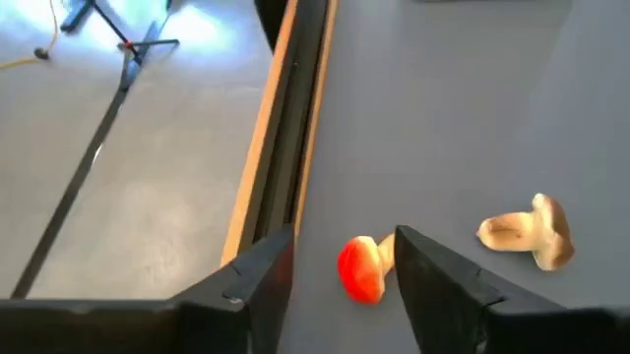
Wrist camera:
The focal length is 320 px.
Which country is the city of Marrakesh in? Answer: Morocco
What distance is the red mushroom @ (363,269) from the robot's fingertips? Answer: 3.1 centimetres.
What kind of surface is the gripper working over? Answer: A smooth, plain gray tabletop
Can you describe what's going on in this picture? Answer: A dark two-jawed gripper reaches over a gray surface where two mushroom-shaped objects lie, one with a red cap and one in tan and brown. The surface has a wood-toned edge, and beyond it there is a shiny floor with a dark cable or strip and the legs of a stand.
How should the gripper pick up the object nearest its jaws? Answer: Close the jaws gently around it so it doesn't get squashed or slip away.
